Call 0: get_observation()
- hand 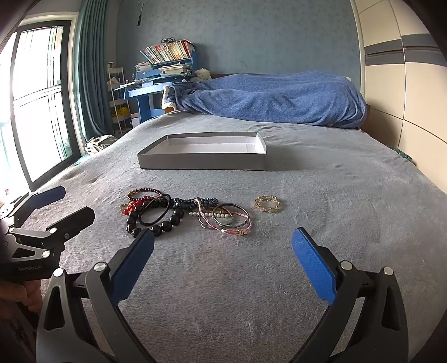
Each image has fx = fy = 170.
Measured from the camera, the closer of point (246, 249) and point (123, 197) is point (246, 249).
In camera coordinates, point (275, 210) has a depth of 0.24 m.
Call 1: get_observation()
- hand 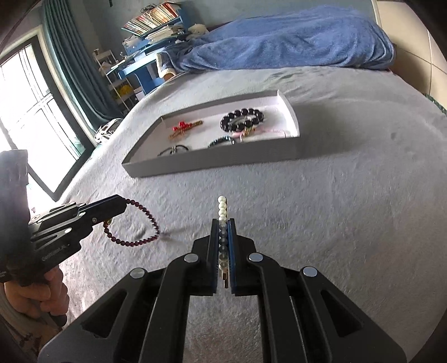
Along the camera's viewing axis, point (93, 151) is 1.69 m out.
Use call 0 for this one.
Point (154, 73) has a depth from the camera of 1.55 m.
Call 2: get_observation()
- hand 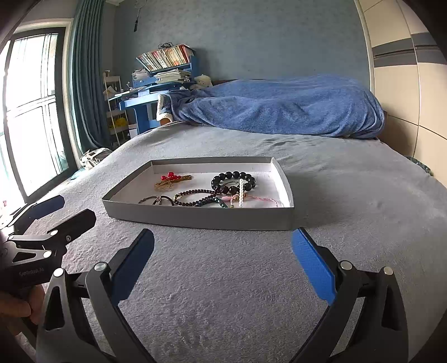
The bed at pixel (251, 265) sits 0.17 m from the camera.
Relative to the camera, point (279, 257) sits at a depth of 0.17 m.
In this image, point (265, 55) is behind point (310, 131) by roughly 0.54 m.
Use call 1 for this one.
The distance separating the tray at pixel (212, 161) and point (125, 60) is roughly 1.59 m.
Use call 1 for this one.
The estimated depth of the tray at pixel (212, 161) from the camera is 0.23 m.
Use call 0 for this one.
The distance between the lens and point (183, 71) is 1.21 m.
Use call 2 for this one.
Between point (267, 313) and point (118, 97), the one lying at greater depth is point (118, 97).
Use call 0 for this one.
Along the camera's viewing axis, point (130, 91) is 1.47 m out.
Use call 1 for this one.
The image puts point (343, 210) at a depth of 0.15 m.
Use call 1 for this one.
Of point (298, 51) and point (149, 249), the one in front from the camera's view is point (149, 249).
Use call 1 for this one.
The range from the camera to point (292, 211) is 0.17 m.
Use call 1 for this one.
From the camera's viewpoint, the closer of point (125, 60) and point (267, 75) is point (267, 75).
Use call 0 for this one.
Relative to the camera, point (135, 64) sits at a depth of 1.65 m.
